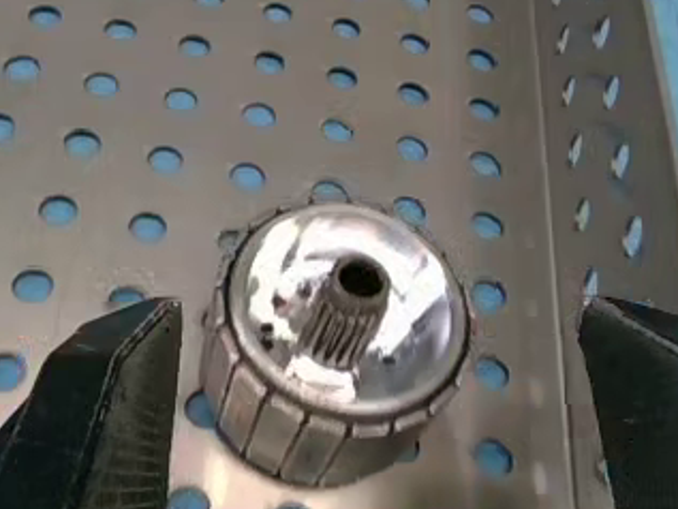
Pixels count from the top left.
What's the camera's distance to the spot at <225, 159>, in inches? Close to 6.0 in.
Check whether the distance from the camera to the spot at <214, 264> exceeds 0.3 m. No.
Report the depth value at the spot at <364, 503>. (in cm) 12.4 cm from the camera.
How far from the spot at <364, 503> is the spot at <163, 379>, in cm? They're about 3.8 cm apart.
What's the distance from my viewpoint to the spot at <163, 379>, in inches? About 4.2 in from the camera.
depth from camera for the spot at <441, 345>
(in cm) I'd say 11.6 cm.
